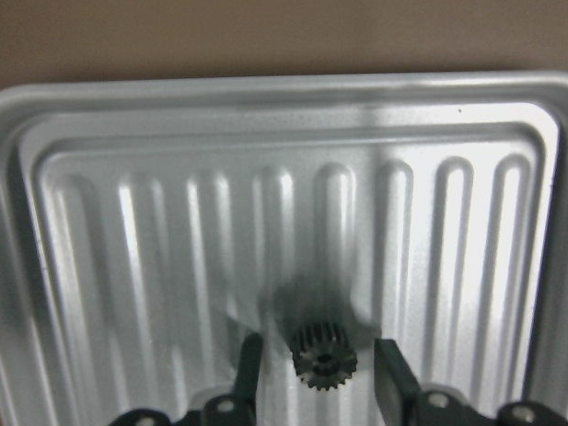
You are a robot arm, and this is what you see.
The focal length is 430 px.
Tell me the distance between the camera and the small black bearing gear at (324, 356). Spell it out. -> six inches
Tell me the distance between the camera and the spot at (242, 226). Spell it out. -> six inches
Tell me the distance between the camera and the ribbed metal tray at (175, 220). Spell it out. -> five inches
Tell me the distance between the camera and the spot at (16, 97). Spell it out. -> four inches
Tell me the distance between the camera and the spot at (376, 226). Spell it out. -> six inches
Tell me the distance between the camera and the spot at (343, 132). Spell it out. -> five inches
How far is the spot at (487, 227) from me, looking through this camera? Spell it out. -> six inches
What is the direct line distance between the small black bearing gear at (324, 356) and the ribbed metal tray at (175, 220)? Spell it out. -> three inches
